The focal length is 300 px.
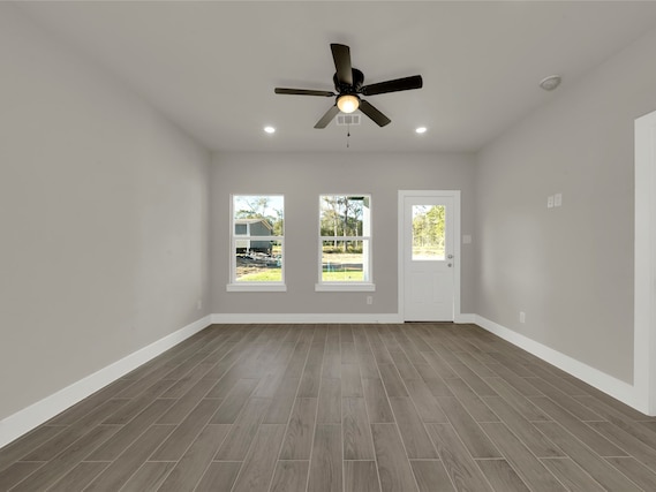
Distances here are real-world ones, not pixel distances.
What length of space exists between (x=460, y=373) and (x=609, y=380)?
1175 mm

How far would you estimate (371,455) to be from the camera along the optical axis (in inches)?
69.7

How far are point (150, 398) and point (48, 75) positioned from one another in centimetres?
261

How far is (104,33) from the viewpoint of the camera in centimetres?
239

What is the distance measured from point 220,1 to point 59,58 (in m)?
1.42

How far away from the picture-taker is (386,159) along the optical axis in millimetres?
5040

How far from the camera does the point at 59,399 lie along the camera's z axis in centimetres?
236

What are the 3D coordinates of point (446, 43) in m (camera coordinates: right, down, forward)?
(0.96, -1.63, 2.37)

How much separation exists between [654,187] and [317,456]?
3.03 meters

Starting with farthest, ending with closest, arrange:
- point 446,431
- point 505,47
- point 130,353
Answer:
point 130,353
point 505,47
point 446,431

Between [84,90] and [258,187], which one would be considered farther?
[258,187]

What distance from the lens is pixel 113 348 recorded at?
9.60 ft

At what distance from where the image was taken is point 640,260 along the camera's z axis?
2209mm

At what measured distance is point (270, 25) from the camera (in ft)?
7.39

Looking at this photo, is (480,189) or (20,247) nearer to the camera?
(20,247)

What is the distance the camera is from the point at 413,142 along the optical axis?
451cm

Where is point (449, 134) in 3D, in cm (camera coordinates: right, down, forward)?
(173, -159, 419)

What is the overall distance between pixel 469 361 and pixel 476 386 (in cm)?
66

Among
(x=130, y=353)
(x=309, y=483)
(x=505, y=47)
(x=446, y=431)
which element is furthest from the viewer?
(x=130, y=353)

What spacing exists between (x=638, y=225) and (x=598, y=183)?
21.1 inches

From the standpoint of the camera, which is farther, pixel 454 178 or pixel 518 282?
pixel 454 178

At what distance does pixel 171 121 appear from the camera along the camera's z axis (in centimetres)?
394

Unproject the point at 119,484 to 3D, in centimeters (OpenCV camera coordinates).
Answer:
(-108, 124, 162)
